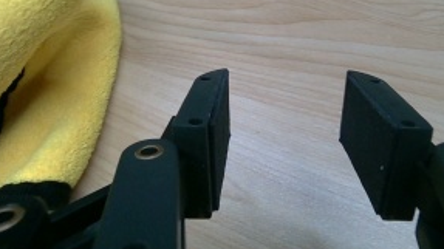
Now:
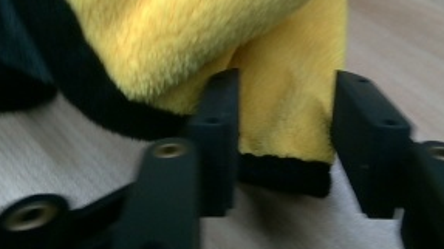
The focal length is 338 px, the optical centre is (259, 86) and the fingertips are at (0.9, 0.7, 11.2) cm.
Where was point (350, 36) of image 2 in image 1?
[122, 83]
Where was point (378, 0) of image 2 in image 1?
[152, 48]
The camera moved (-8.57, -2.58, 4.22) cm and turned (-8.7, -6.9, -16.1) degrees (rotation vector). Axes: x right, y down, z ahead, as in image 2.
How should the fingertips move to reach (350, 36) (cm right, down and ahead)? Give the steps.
Same point in image 1: (122, 83)
Lens distortion: small
Corrected for the turn = (122, 83) rotated by (8.7, 6.9, 16.1) degrees = (178, 1)
Shift in x = 178 - 350 = -172 px
Pixels from centre = 178 - 259 = -81 px
Depth = (focal length * move right - pixels from centre * move ahead) / shift = (338 * (-8.57) - (-81) * 4.22) / (-172) = (-2896.66 - (-341.82)) / (-172) = -2554.84 / (-172) = 14.9 cm
Right of the camera = (x - centre x) * depth / focal length = (350 - 259) * 14.9 / 338 = 4.0 cm
Down from the camera = (y - centre y) * depth / focal length = (36 - 86) * 14.9 / 338 = -2.2 cm
Offset = (right, down, depth) - fingertips = (4.0, -2.2, 14.9) - (0.9, 0.7, 11.2) = (3.1, -2.9, 3.7) cm
Would the fingertips close on that exact spot? no
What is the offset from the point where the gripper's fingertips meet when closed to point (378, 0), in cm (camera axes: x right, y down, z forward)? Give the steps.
Same point in image 1: (152, 48)
Lens distortion: small
Corrected for the turn = (152, 48) rotated by (8.7, 6.9, 16.1) degrees = (214, -26)
Shift in x = 214 - 378 = -164 px
Pixels from centre = 214 - 259 = -45 px
Depth = (focal length * move right - pixels from centre * move ahead) / shift = (338 * (-8.57) - (-45) * 4.22) / (-164) = (-2896.66 - (-189.9)) / (-164) = -2706.76 / (-164) = 16.5 cm
Right of the camera = (x - centre x) * depth / focal length = (378 - 259) * 16.5 / 338 = 5.8 cm
Down from the camera = (y - centre y) * depth / focal length = (0 - 86) * 16.5 / 338 = -4.2 cm
Offset = (right, down, depth) - fingertips = (5.8, -4.2, 16.5) - (0.9, 0.7, 11.2) = (4.9, -4.9, 5.3) cm
Would the fingertips close on that exact spot? no
